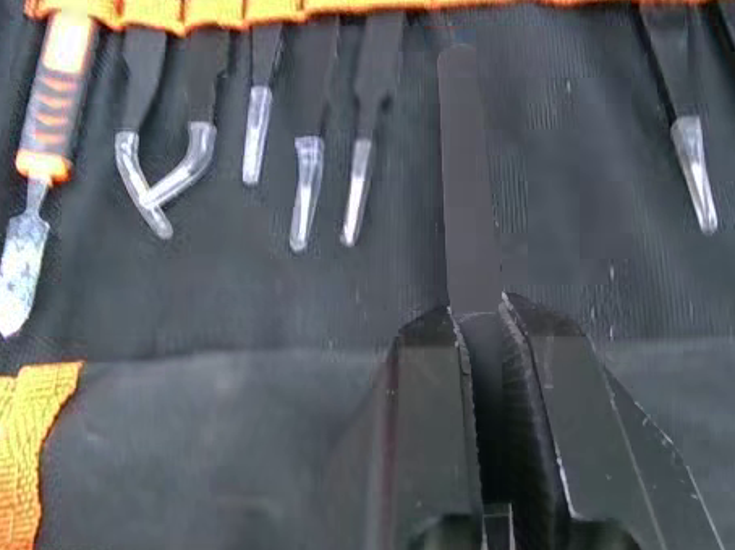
Prompt: distance from the slim black tweezer located at (x=460, y=180) to pixel (x=423, y=279)? [cm]
Response: The distance is about 2.4cm.

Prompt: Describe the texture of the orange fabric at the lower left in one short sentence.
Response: The orange fabric has a coarse, ribbed weave.

Prompt: If you measured straight from pixel (x=565, y=131) to pixel (x=685, y=516) with a ruler, what would you get? [cm]
Response: That's roughly 9.6cm.

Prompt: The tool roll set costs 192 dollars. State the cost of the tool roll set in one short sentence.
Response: The tool roll set costs 192 dollars.

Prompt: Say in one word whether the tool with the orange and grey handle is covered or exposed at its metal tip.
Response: Exposed

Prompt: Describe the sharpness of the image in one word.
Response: Blurry

